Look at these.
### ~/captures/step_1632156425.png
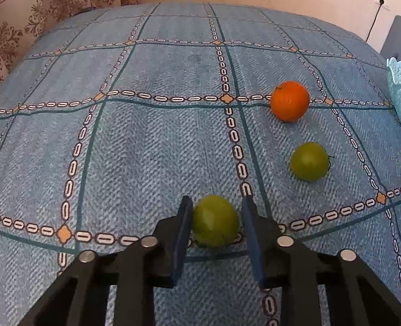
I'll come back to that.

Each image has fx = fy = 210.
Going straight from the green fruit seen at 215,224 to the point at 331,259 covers 61mm.
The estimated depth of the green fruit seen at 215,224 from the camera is 108mm.
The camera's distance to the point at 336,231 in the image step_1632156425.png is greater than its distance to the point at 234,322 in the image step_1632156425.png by 31mm.
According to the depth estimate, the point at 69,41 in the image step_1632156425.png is 264mm from the camera.
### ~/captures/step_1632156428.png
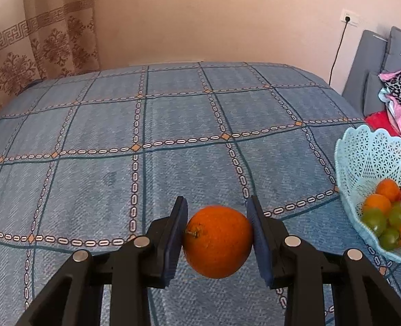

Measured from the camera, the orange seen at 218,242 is 91mm away.
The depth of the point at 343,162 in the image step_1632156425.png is 160mm.
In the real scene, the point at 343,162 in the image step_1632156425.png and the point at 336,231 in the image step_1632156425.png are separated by 69mm, point to point.
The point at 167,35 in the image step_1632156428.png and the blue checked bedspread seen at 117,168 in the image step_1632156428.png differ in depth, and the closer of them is the blue checked bedspread seen at 117,168 in the image step_1632156428.png.
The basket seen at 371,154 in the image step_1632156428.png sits 241mm from the camera.
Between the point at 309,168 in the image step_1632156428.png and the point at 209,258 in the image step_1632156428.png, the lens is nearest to the point at 209,258 in the image step_1632156428.png.
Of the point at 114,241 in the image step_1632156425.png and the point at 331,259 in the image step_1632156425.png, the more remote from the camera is the point at 114,241 in the image step_1632156425.png.
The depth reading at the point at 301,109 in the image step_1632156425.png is 163mm.
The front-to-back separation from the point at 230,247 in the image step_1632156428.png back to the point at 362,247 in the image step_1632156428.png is 85mm.
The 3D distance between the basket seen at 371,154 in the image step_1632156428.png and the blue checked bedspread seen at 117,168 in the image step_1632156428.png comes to 364mm.
